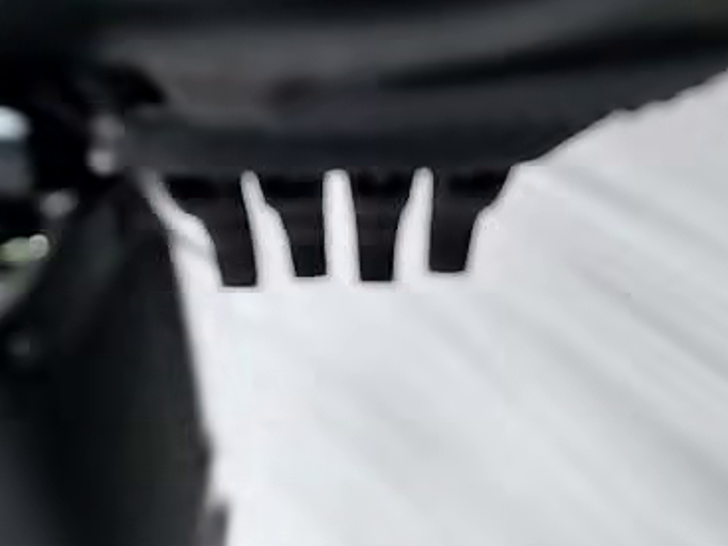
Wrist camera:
Q: distance camera the point at column 74, row 335
No need to be exact. Tell me briefly.
A: It's 7 centimetres away.
Q: distance camera the point at column 378, row 111
No need to be exact. Tell me briefly.
A: It's 7 centimetres away.
Q: distance camera the point at column 52, row 404
No need to be exact. Tell me briefly.
A: It's 7 centimetres away.
